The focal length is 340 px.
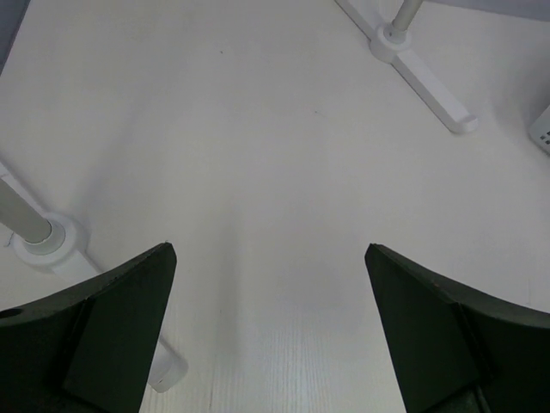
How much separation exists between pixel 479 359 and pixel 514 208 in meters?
0.489

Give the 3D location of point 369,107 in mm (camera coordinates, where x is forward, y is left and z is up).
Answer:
(486, -135, 149)

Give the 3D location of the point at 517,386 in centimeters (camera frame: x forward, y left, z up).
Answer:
(6.2, -4.5, -3.3)

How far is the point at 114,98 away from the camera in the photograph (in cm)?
42.1

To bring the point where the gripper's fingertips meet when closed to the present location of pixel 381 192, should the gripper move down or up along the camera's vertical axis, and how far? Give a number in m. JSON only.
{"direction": "up", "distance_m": 0.042}

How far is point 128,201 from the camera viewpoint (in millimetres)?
375

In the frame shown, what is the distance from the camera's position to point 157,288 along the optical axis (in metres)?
0.127

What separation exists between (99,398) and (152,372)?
0.804ft

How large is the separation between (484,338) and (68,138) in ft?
1.461

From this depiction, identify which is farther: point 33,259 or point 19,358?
point 33,259

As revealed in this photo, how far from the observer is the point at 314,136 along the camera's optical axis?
17.73 inches

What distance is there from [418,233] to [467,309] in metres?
0.371

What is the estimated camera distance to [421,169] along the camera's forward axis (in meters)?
0.460

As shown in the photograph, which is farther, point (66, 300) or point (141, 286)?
point (141, 286)

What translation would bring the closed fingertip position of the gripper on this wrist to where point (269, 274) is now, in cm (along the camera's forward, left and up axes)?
(22.3, 0.6, -5.3)

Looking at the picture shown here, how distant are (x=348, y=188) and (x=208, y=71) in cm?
25.0

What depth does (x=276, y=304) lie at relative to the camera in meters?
0.362

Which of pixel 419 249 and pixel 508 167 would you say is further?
pixel 508 167

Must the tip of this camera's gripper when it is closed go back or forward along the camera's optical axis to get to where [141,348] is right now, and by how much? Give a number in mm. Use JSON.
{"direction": "back", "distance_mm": 37}

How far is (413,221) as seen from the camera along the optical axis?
1.402 ft

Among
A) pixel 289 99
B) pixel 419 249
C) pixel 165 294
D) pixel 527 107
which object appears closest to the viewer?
pixel 165 294

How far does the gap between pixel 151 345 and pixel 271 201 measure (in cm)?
29.1

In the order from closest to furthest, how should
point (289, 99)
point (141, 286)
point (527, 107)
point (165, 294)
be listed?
point (141, 286) → point (165, 294) → point (289, 99) → point (527, 107)

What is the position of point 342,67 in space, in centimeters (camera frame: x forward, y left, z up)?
(50.7, -10.1, 21.6)

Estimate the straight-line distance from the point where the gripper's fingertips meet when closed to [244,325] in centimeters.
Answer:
22.6

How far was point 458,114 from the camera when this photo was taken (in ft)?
1.584

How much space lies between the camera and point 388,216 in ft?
1.392
